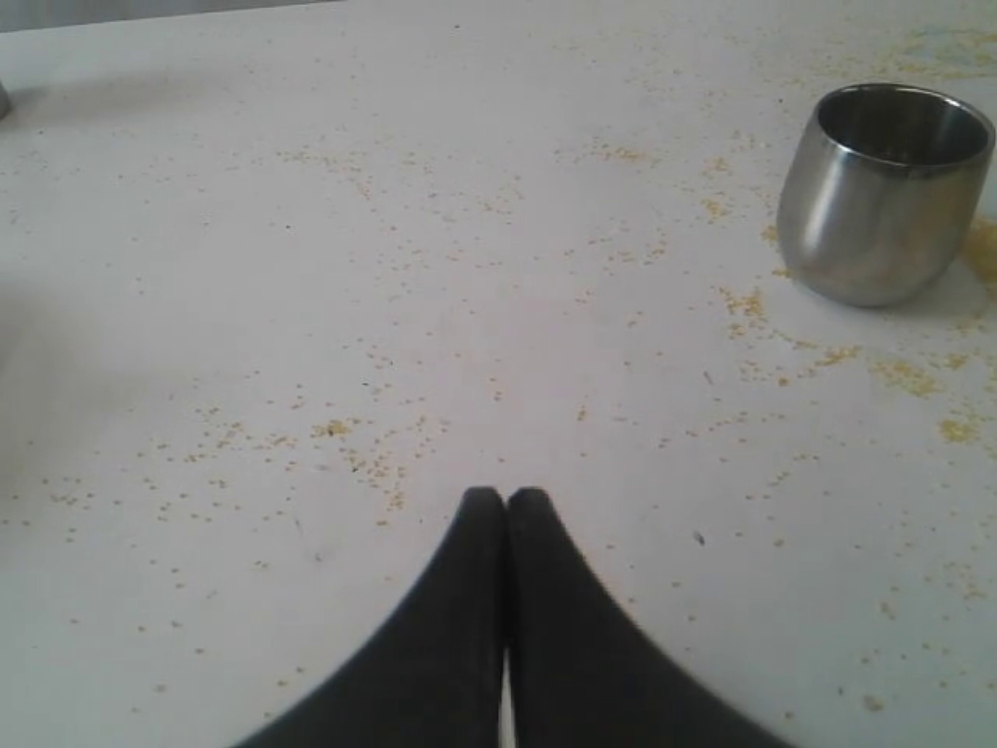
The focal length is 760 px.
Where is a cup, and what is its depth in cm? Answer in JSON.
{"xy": [888, 172], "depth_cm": 29.1}
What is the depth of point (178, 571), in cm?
26.3
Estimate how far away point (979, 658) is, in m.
0.227
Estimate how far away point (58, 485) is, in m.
0.293
